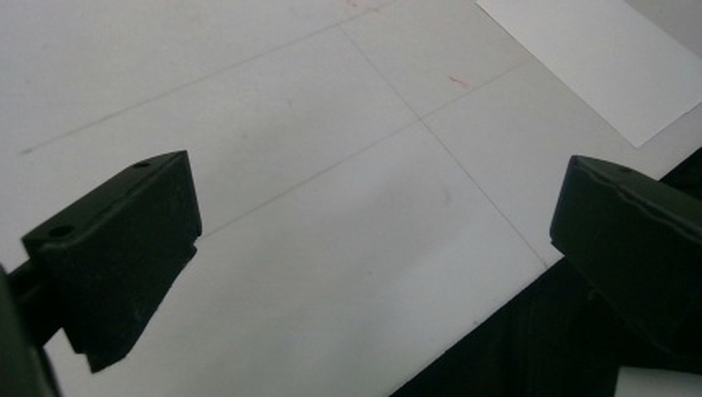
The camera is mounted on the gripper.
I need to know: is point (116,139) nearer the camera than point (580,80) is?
Yes
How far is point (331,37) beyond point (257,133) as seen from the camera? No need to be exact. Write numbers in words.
Four centimetres
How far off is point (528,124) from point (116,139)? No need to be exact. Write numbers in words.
Twenty-four centimetres
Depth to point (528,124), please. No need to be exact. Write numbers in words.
Twenty-two centimetres
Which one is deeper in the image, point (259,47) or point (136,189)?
Point (259,47)
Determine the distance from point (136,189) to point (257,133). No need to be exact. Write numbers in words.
Fourteen centimetres
